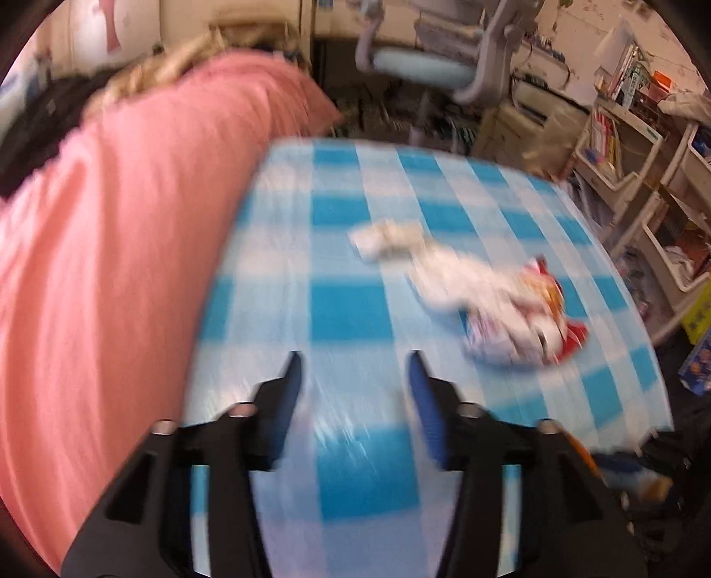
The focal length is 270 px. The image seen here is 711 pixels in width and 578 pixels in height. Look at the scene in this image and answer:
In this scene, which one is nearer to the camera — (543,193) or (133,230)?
(133,230)

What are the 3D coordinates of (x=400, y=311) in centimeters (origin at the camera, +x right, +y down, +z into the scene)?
(3.3, 1.6, 19.2)

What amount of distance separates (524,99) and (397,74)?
0.76 meters

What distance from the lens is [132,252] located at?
0.469 ft

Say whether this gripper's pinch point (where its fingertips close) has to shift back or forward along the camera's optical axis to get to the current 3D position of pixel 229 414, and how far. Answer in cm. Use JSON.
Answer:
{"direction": "back", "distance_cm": 5.7}

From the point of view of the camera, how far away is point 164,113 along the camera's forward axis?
0.882 feet

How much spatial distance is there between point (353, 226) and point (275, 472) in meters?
0.20

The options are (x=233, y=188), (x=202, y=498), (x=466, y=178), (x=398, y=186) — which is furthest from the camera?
(x=466, y=178)

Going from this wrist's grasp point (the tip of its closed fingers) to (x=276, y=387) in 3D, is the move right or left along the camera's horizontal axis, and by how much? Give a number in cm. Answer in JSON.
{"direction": "left", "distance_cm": 2.8}

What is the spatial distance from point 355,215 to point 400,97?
1428mm

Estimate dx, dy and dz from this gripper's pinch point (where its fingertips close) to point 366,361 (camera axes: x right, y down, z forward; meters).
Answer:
(0.008, 0.010, 0.036)

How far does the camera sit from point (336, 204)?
25.4 centimetres

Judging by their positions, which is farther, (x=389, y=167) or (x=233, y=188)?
(x=389, y=167)

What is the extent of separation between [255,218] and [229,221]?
2.4 cm

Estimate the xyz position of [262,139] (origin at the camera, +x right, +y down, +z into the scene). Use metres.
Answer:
(-0.122, -0.200, 0.311)

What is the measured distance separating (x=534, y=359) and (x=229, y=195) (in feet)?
0.93

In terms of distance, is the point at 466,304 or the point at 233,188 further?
the point at 233,188

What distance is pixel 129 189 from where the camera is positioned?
0.569 ft

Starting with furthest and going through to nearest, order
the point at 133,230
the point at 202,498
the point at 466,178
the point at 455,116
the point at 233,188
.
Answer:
the point at 455,116 → the point at 466,178 → the point at 233,188 → the point at 133,230 → the point at 202,498

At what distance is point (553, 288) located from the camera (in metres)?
0.20

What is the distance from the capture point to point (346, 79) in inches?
50.03

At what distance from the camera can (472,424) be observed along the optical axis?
0.07 meters

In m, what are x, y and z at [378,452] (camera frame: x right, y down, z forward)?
(0.014, 0.091, 0.133)

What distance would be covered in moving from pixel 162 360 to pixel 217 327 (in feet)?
0.15

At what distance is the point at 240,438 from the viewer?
6.4 cm

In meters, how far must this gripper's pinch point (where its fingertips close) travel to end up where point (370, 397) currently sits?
0.04

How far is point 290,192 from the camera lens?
25.7 cm
